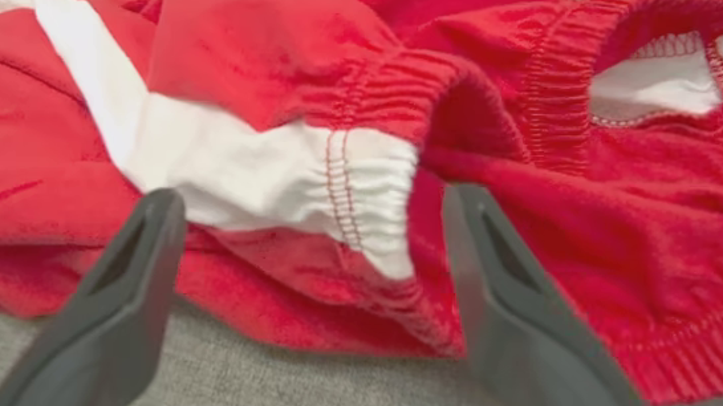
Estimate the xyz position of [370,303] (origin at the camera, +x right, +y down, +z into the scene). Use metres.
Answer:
(0.002, 0.019, 0.128)

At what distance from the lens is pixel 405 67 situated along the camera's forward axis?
0.400 ft

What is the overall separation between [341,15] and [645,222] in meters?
0.072

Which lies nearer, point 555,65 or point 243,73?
point 243,73

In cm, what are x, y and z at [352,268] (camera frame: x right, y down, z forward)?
(-0.2, 1.2, 12.4)

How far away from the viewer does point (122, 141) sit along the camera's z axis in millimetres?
157

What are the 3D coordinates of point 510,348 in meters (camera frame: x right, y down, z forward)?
(0.018, 0.018, 0.084)

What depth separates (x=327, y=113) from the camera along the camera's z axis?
0.122m

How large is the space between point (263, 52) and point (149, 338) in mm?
73

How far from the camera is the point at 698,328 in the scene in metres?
0.133

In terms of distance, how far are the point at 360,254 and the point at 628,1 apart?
100 mm

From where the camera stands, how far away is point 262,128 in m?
0.131

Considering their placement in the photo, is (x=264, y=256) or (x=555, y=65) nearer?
(x=264, y=256)

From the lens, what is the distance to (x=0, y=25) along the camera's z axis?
20.3 centimetres

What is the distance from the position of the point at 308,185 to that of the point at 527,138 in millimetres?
72

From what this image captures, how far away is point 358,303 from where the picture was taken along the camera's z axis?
0.133m

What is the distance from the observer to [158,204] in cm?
9.7

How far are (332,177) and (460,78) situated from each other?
0.031 m

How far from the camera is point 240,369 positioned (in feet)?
0.528

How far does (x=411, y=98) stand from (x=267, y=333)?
6.5 centimetres
